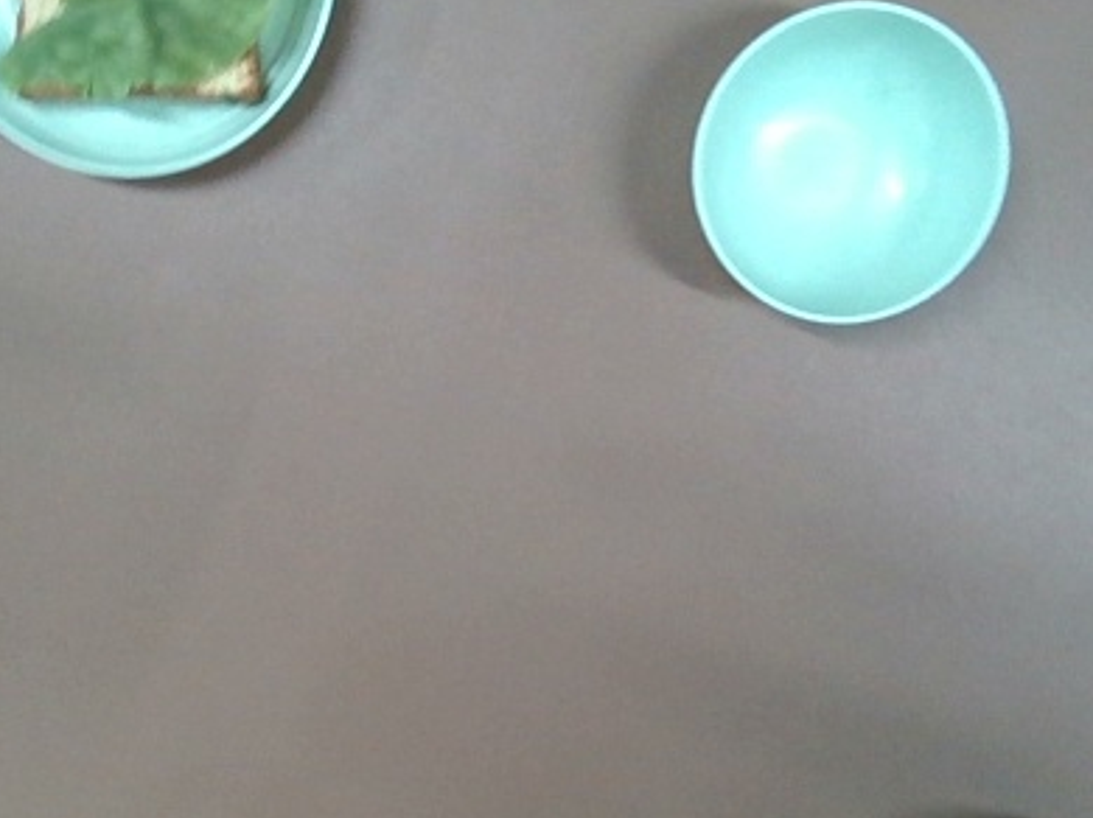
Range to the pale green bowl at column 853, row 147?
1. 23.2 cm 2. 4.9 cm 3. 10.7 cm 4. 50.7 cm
4. 50.7 cm
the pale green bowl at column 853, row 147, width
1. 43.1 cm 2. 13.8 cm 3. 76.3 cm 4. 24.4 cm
2. 13.8 cm
